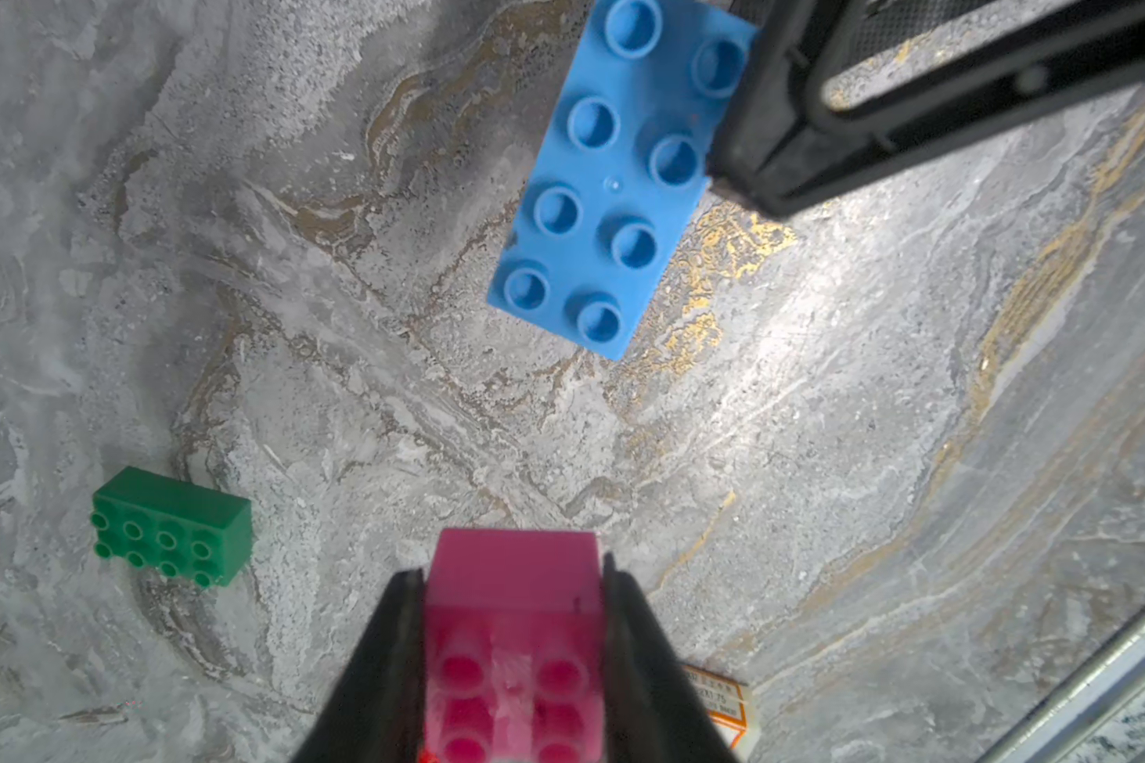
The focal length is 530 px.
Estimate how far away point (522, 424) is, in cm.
20.9
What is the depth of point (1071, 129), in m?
0.150
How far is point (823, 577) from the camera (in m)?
0.212
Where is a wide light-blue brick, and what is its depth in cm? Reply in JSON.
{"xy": [616, 185], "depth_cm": 10.8}
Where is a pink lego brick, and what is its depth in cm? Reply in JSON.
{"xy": [511, 585], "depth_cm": 9.1}
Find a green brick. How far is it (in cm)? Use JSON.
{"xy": [178, 527], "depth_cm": 23.1}
